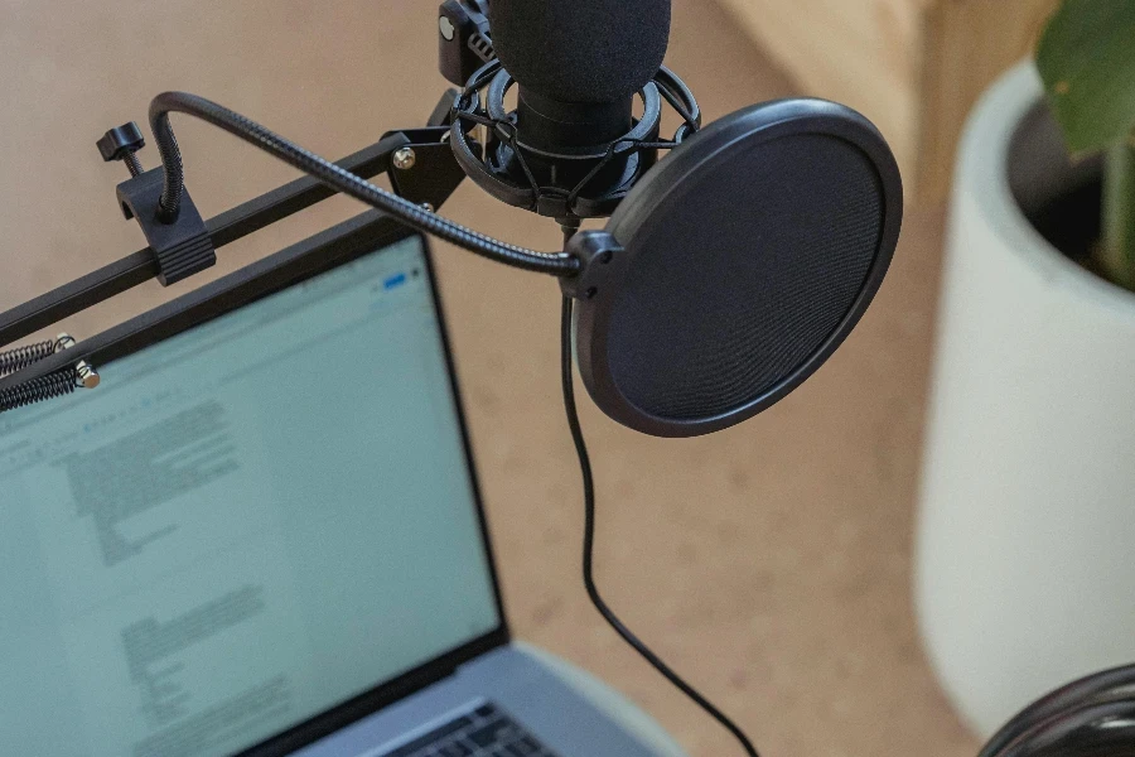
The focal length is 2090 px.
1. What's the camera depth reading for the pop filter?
Roughly 84.4 cm from the viewpoint.
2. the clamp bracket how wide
roughly 2.4 cm
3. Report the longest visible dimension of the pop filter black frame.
It's about 15.0 cm long.
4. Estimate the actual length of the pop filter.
It measures roughly 15.8 cm.
